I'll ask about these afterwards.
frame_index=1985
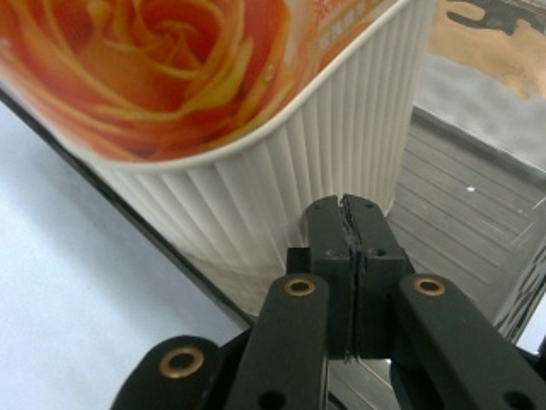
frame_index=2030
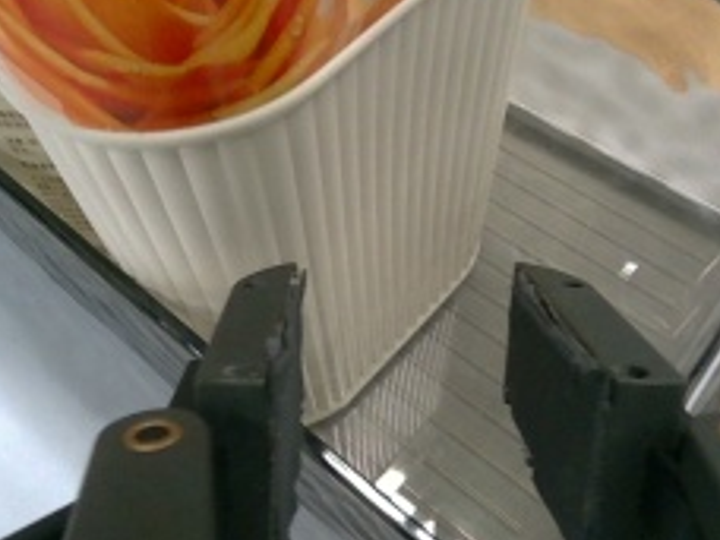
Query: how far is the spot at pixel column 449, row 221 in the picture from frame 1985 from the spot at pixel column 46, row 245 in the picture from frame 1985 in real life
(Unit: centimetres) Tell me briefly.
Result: ~20.4cm
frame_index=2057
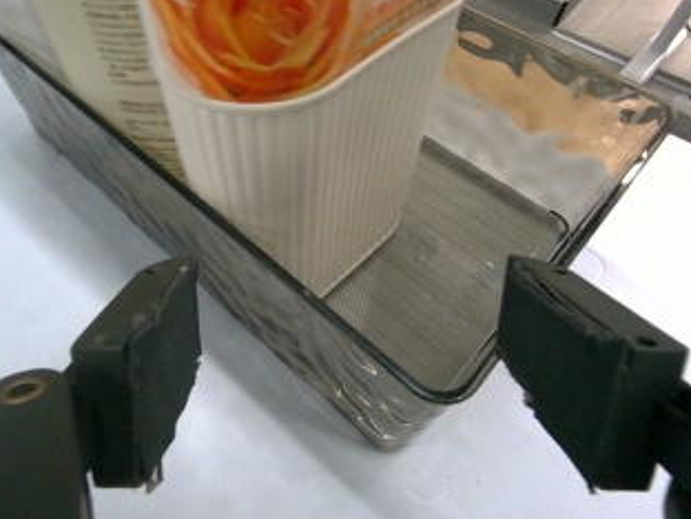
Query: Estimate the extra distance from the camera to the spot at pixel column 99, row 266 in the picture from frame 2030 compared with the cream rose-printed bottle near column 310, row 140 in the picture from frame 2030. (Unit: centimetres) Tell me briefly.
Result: Looks like 2.6cm.
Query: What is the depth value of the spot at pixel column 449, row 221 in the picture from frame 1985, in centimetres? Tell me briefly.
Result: Roughly 17.2cm.
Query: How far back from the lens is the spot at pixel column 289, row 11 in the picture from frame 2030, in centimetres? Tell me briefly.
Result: Roughly 7.8cm from the viewpoint.
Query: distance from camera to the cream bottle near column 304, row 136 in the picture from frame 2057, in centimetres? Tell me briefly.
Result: 12.3cm or so.
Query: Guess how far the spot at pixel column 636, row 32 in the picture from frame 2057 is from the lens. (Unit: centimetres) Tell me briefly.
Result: About 150.1cm.
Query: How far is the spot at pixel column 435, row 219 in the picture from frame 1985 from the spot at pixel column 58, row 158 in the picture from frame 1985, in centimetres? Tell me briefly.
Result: Best guess: 21.5cm.
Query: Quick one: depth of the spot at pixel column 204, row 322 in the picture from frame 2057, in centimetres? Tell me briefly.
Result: The depth is 20.5cm.
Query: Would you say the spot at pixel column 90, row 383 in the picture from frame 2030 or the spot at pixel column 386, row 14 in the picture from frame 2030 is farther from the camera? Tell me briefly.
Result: The spot at pixel column 90, row 383 in the picture from frame 2030 is more distant.
